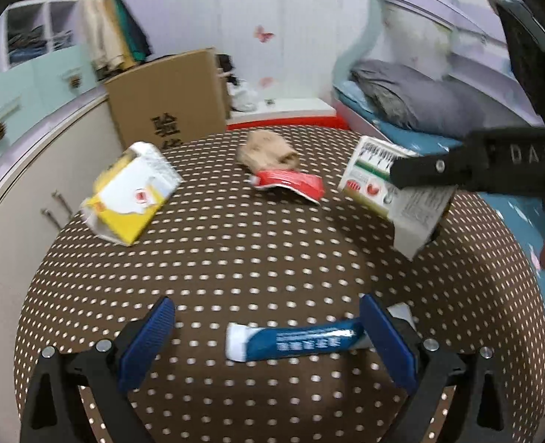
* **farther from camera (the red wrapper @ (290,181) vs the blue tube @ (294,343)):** the red wrapper
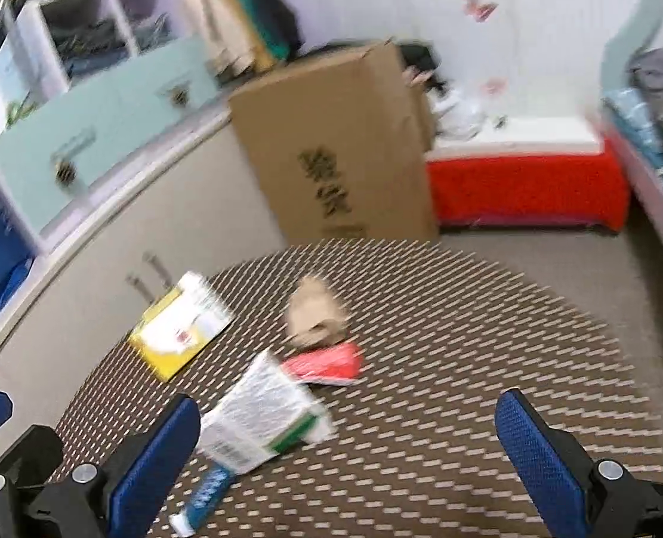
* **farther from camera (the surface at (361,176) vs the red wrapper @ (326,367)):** the surface at (361,176)
